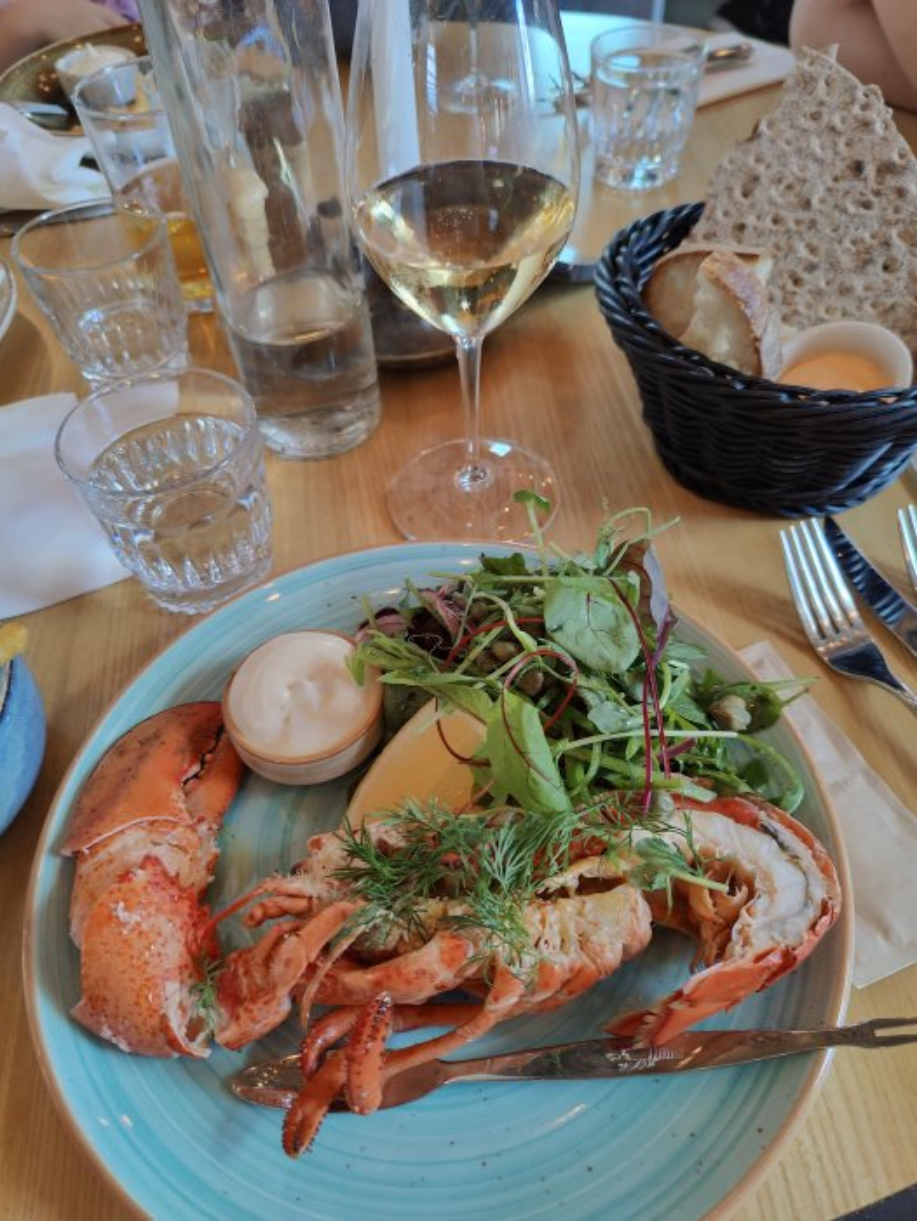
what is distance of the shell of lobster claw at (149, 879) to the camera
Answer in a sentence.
The camera's distance to the shell of lobster claw at (149, 879) comes out to 368 millimetres.
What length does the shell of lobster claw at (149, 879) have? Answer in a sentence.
The span of the shell of lobster claw at (149, 879) along its longest direction is 110 millimetres.
